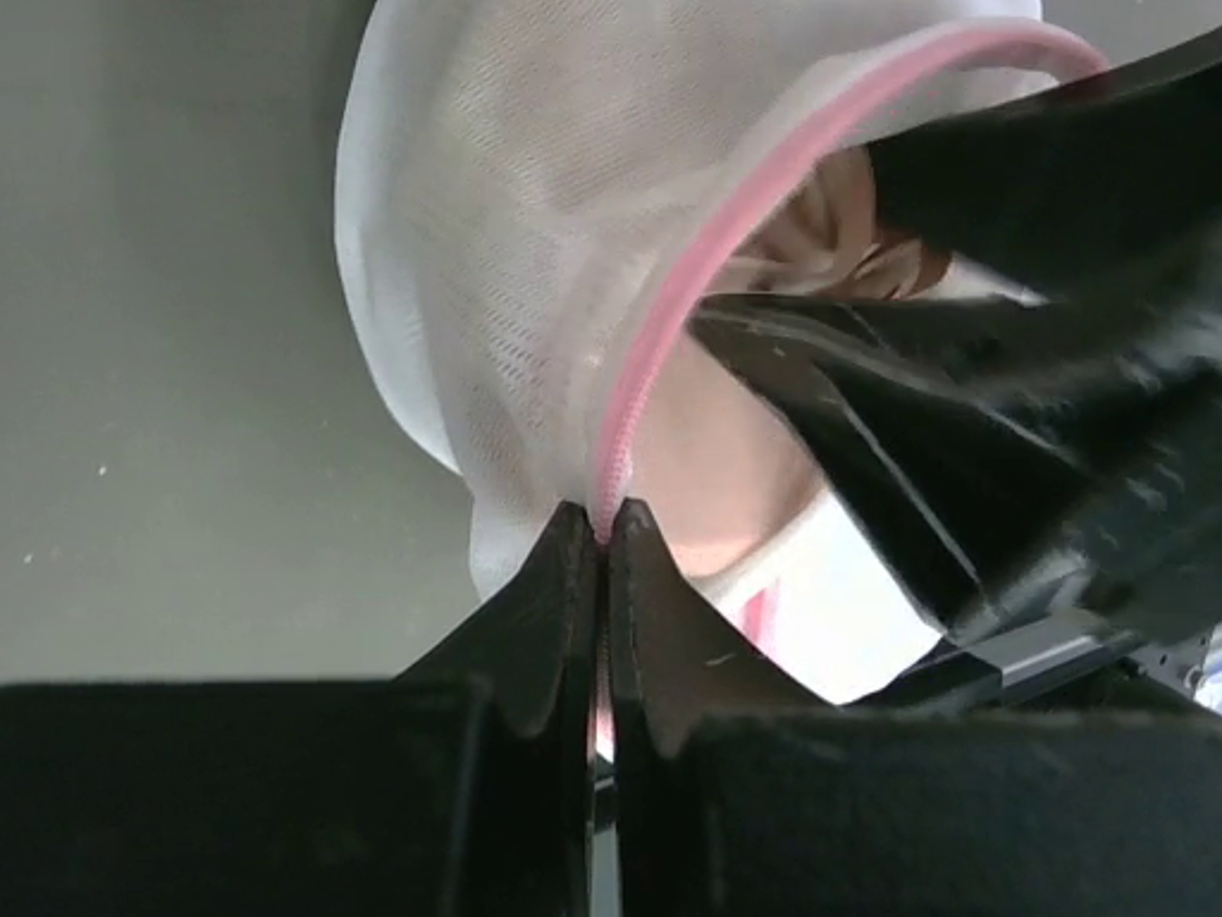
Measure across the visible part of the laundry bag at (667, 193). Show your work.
True size ≈ 13.6 cm
Edges: (348, 102), (961, 277)
Size in pixels = √((961 - 348)² + (277 - 102)²) = 637 px
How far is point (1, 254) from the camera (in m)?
0.173
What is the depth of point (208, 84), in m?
0.182
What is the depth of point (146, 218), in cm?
18.4
